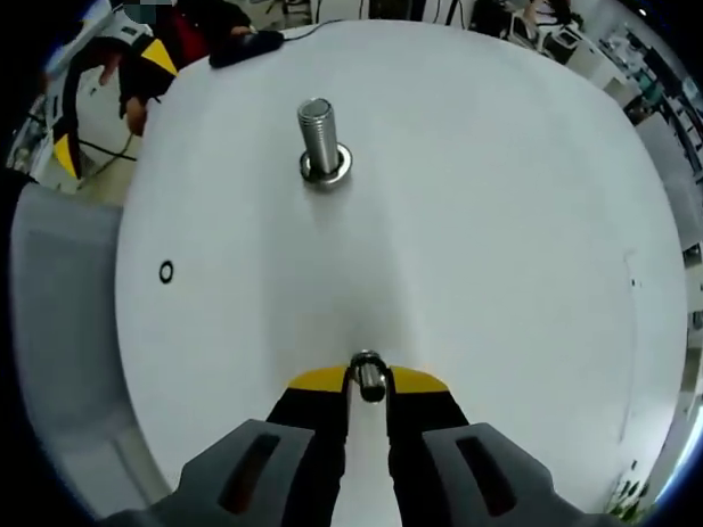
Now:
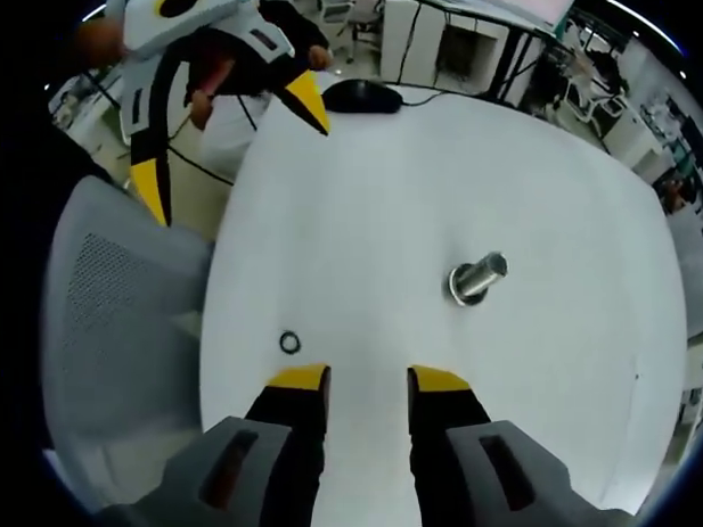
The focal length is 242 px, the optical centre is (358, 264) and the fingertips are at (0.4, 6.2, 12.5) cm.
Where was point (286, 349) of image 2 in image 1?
[164, 279]
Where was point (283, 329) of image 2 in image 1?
[163, 261]
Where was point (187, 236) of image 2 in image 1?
[102, 209]
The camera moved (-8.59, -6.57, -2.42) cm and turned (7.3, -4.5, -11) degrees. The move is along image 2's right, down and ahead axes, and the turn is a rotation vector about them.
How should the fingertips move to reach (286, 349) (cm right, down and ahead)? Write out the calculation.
Same point in image 1: (164, 279)
Lens distortion: too large to triangulate
Depth ≈ 18.3 cm
Right of the camera ≈ -5.9 cm
Down from the camera ≈ 7.0 cm
From the fingertips = (right, down, depth) - fingertips = (-5.9, 7.0, 18.3) - (0.4, 6.2, 12.5) = (-6.3, 0.8, 5.8) cm
Would the fingertips close on that exact spot? no
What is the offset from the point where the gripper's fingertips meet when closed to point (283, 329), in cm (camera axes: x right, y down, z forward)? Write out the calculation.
Same point in image 1: (163, 261)
Lens distortion: too large to triangulate
Depth ≈ 18.9 cm
Right of the camera ≈ -6.3 cm
Down from the camera ≈ 5.4 cm
From the fingertips = (right, down, depth) - fingertips = (-6.3, 5.4, 18.9) - (0.4, 6.2, 12.5) = (-6.7, -0.8, 6.4) cm
Would the fingertips close on that exact spot? no
